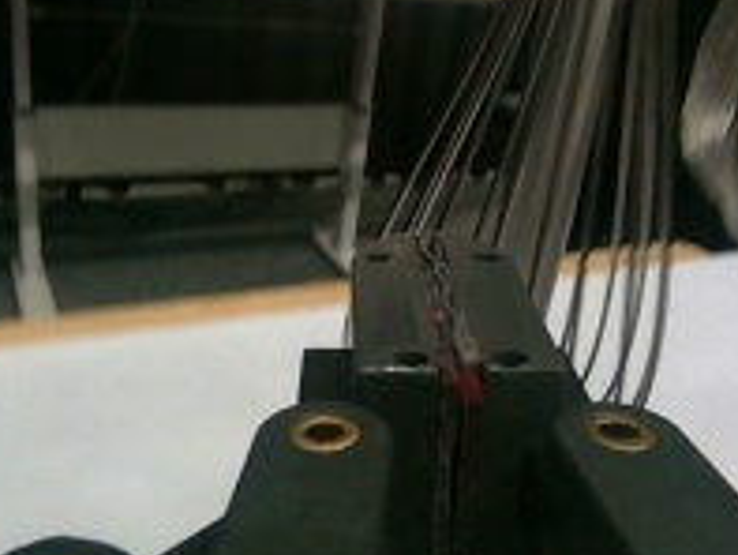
The z-distance from the camera to the point at (290, 58) is 1.94 meters.
Looking at the point at (162, 200) and the point at (537, 474), the camera sits closer to the point at (537, 474).
The distance between the camera and the point at (413, 493) comes out to 0.09 meters.
The range from the camera to the point at (294, 20) is 1.90 meters.
As the crow flies, the point at (294, 20) to the point at (537, 474) is 1.93 meters.
Of the point at (339, 451) and the point at (88, 155), the lower depth value goes to the point at (339, 451).
The distance separating the point at (339, 451) and the point at (88, 155) is roughly 1.70 meters.
